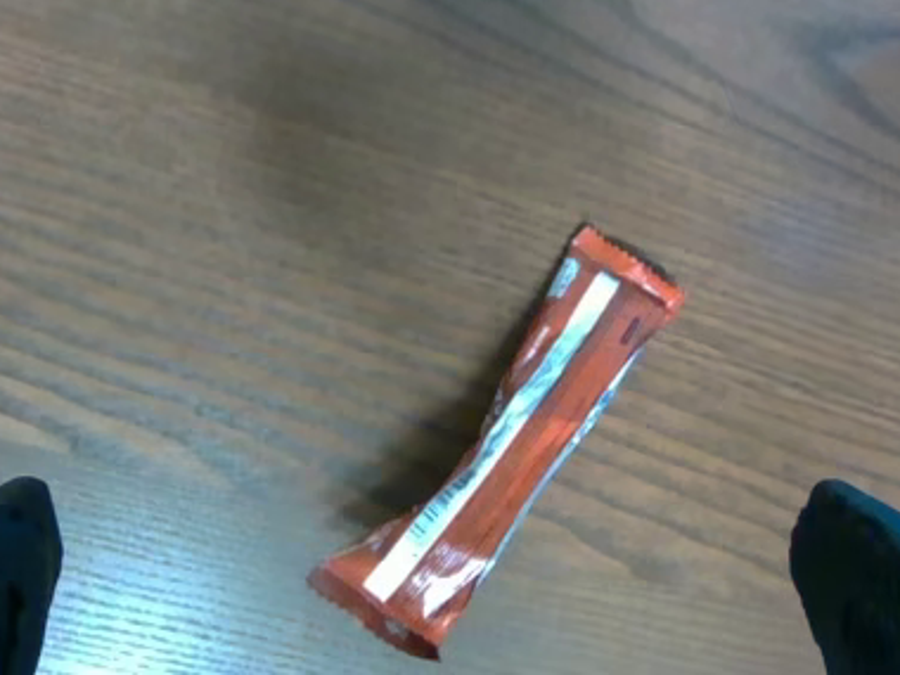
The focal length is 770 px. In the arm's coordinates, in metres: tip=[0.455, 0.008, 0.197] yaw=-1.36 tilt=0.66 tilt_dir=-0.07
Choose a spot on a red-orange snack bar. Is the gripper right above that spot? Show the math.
Red-orange snack bar: pixel (401, 579)
Where the gripper would land: (308, 426)
Error right in the picture ≈ 0.031 m
Error up in the picture ≈ -0.048 m
Picture right, in the arm's axes = (cos(yaw), sin(yaw)) = (cos(-1.36), sin(-1.36)) = (0.209, -0.978)
Picture up, in the arm's axes = (-sin(yaw), cos(yaw)) = (0.978, 0.209)
Move = error right × picture right + error up × picture up = 0.031 × (0.209, -0.978) + (-0.048) × (0.978, 0.209) = (-0.040, -0.040) m
New position = tip + move = (0.455, 0.008) + (-0.040, -0.040) = (0.415, -0.032) m
Distance to move = √((-0.040)² + (-0.040)²) = 0.057 m
Lined up (within 0.02 m)? 0.057 ≥ 0.02, so no
